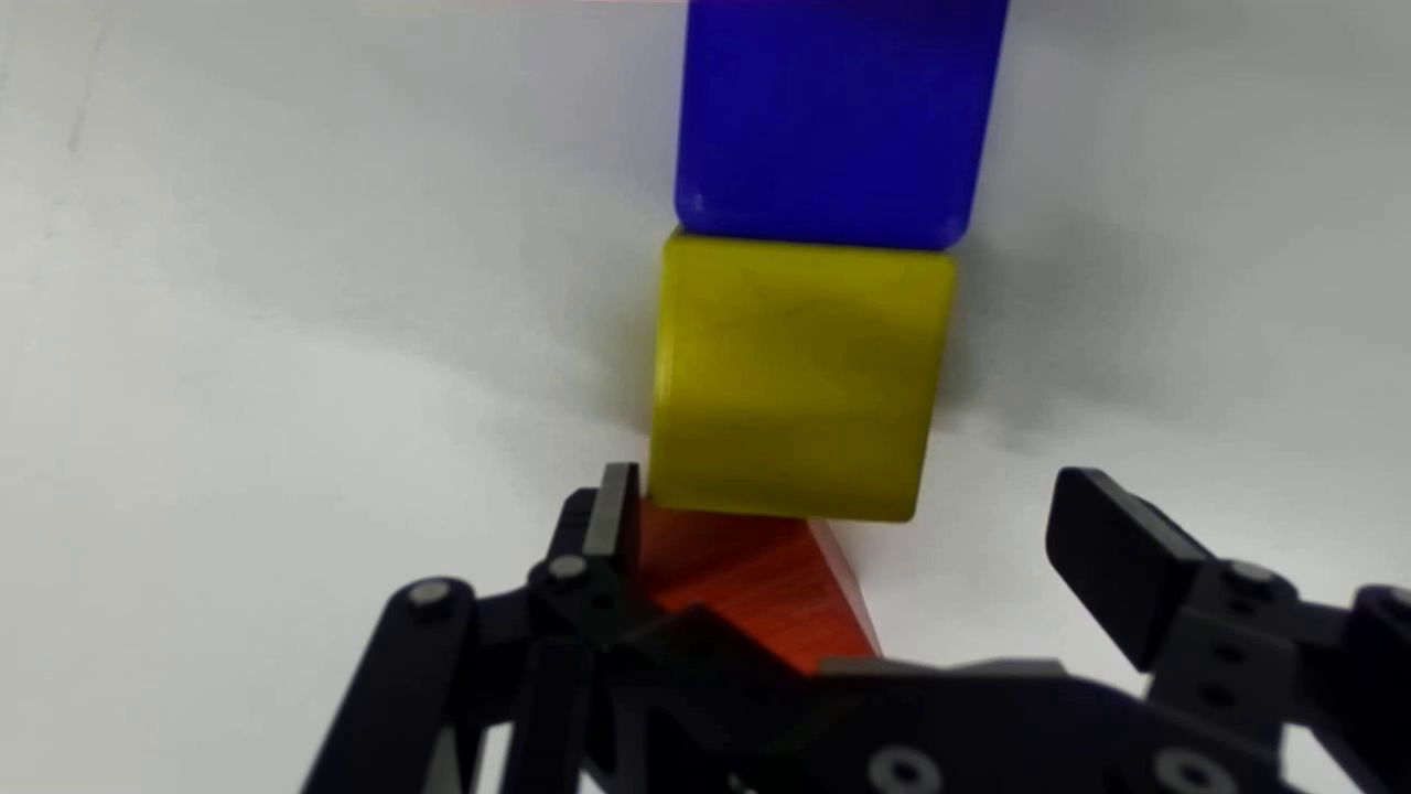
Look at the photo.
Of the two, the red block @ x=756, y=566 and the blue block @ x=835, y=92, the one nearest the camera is the blue block.
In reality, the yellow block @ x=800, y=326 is 48 mm wide.
